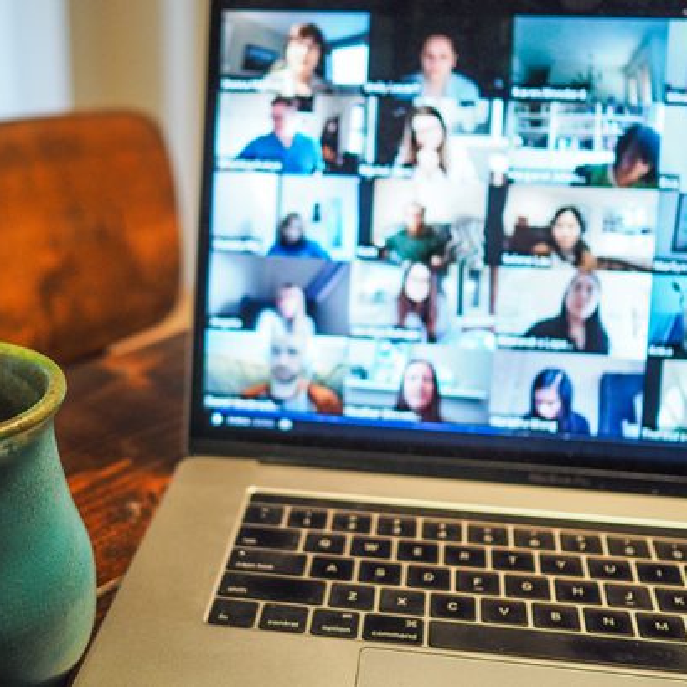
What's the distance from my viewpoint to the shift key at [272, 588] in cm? 60.9 centimetres from the camera.
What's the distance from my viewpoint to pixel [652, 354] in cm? 66.3 centimetres from the camera.
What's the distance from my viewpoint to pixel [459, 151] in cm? 67.1 centimetres from the camera.
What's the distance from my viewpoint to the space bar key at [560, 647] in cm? 57.7 centimetres from the camera.
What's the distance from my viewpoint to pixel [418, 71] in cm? 67.2 centimetres from the camera.
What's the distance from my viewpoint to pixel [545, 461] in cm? 67.4 centimetres from the camera.
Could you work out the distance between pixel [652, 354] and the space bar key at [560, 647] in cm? ~14.4 centimetres
